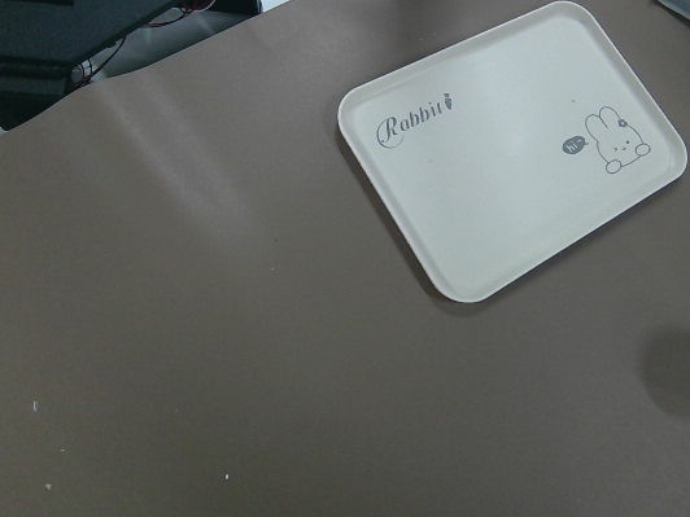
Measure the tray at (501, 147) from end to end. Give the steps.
True span ≈ 22.3 cm
Opposite edges: (453, 45), (575, 240)
Apparent span = √((575 - 453)² + (240 - 45)²) = 230 px
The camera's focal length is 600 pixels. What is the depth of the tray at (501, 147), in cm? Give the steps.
Distance = focal length · true span / apparent span = 600 · 22.3 / 230 = 58.2 cm
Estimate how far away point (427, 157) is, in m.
0.552
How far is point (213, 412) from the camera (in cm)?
44.6
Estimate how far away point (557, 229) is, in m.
0.556
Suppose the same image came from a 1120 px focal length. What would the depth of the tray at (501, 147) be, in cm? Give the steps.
Distance = focal length · true span / apparent span = 1120 · 22.3 / 230 = 108.6 cm
